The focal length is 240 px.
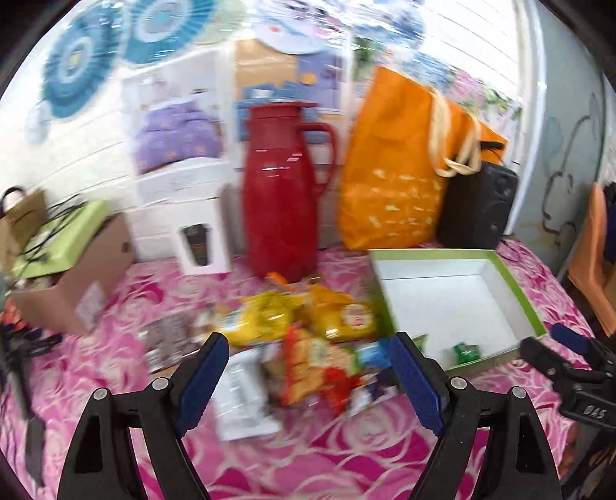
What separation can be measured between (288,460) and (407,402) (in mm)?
159

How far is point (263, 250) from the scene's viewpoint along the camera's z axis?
1.267ft

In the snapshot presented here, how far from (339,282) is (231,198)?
265 mm

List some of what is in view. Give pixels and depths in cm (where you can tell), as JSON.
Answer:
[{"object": "cardboard box", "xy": [73, 277]}, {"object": "bench", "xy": [316, 462], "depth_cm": 19.0}]

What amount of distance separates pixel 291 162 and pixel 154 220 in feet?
1.118

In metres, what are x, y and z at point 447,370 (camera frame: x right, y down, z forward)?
(0.154, 0.111, 0.213)

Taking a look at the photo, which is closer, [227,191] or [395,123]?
[395,123]

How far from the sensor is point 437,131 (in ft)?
0.993

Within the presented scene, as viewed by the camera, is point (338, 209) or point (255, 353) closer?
point (255, 353)

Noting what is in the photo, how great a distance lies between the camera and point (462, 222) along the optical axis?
0.393 m

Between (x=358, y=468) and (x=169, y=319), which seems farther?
(x=169, y=319)

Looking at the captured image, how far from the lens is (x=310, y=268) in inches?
16.69

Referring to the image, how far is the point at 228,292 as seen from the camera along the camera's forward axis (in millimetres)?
378

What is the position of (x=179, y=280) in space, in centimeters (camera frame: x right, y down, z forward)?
(-24.0, 2.0, 39.4)

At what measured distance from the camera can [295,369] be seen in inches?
9.06

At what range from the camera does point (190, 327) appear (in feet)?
0.934

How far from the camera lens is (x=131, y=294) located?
36.0cm

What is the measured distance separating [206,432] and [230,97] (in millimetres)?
492
